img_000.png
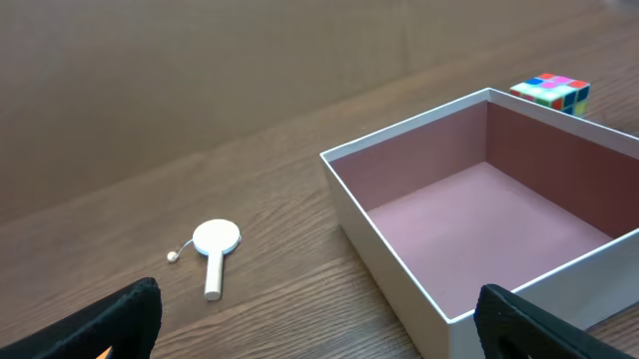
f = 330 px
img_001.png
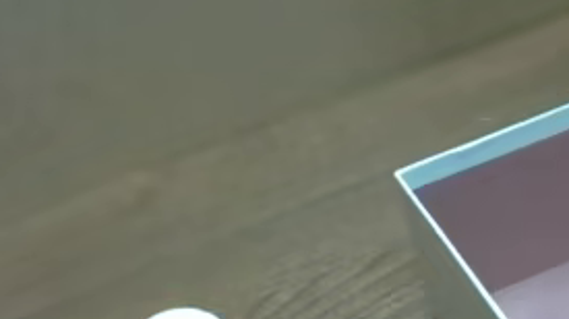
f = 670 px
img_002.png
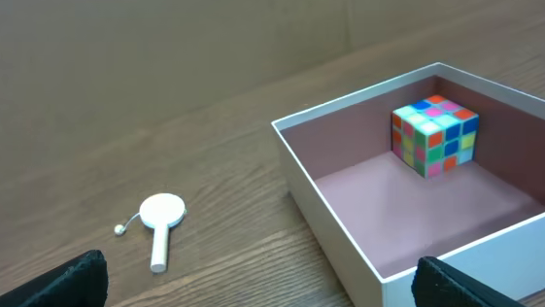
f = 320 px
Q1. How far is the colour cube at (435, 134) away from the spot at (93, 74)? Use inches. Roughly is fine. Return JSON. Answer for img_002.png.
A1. {"value_in": 20}

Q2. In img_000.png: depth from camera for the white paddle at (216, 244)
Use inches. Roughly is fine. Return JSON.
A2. {"value_in": 14}

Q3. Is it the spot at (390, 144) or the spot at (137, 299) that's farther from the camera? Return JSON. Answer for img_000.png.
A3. {"value": "spot at (390, 144)"}

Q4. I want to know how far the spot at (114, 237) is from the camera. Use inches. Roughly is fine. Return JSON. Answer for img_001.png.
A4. {"value_in": 21}

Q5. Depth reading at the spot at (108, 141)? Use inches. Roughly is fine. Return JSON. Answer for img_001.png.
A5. {"value_in": 24}

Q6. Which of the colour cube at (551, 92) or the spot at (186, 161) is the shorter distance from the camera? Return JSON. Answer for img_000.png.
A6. {"value": "colour cube at (551, 92)"}

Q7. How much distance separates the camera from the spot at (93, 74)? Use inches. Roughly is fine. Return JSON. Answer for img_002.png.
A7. {"value_in": 20}

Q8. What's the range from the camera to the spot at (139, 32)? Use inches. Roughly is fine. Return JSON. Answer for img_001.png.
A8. {"value_in": 23}

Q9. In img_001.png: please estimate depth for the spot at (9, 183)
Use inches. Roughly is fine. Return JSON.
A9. {"value_in": 24}

